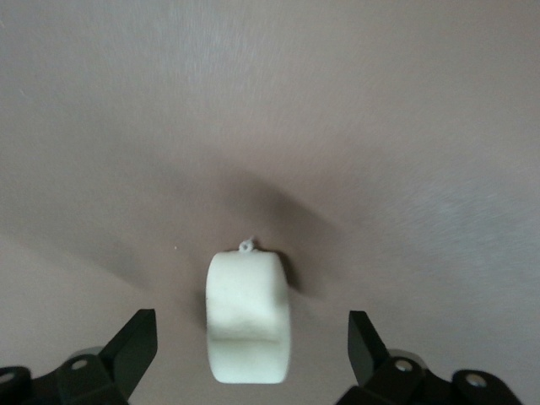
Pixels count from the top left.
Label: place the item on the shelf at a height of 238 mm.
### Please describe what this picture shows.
The picture shows a pale, rounded object with a small loop at one end, lying on a plain greyish-beige surface between two black gripper fingers.

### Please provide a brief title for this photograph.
Pale Object Between Gripper Fingers

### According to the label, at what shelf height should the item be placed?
The item should be placed at a height of 238 mm.

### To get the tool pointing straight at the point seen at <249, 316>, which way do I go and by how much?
Left by 0.0 centimeters; up by 1.5 centimeters

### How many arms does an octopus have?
An octopus has eight arms.

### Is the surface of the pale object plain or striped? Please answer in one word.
Plain

